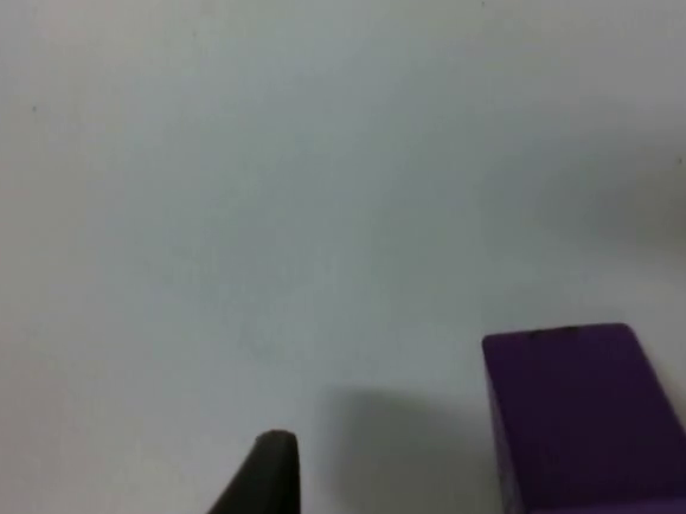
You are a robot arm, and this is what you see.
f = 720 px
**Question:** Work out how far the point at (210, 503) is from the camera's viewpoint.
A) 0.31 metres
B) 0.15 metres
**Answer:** B)

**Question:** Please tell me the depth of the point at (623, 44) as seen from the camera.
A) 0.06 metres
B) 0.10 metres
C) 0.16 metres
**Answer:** C)

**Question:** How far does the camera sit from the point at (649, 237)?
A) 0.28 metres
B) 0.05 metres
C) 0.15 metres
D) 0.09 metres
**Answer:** C)

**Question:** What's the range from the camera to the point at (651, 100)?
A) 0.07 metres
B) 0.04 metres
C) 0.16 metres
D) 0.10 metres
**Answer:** C)

